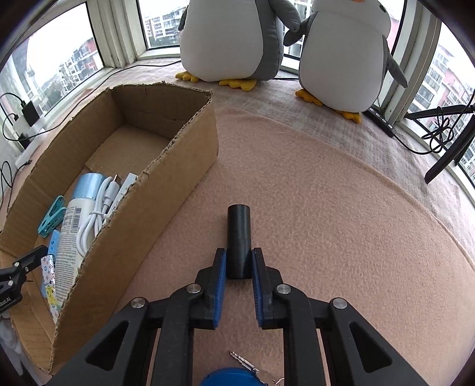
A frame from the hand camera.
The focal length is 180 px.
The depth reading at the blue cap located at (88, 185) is 122 millimeters.
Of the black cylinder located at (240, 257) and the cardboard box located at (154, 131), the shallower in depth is the black cylinder.
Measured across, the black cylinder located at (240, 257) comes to 16 millimeters.
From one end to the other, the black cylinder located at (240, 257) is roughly 52 millimeters.
